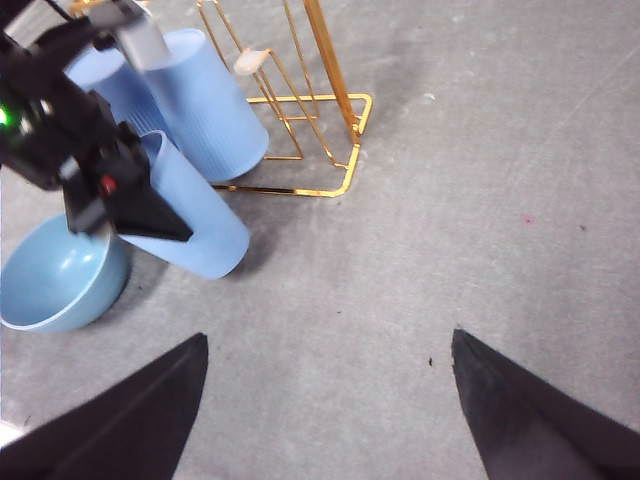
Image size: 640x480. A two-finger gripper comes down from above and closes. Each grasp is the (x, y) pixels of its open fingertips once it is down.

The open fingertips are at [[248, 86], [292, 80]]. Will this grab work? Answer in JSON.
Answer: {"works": true}

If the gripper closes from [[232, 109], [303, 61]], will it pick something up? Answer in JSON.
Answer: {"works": true}

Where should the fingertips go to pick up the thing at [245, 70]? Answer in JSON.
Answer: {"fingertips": [[256, 78], [288, 92]]}

